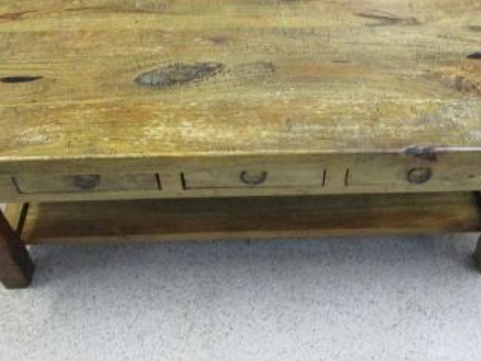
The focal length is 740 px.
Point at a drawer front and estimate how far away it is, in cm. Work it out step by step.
Position in the image: (85, 182)
Endpoints: (15, 184), (158, 181)
Apparent size = √((158 − 15)² + (184 − 181)²) = 143 px
Actual size ≈ 27.0 cm
Distance = focal length × actual size / apparent size = 740 × 27.0 / 143 = 139.7 cm
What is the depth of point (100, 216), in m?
1.669
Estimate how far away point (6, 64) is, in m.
1.451
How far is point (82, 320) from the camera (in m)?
1.666
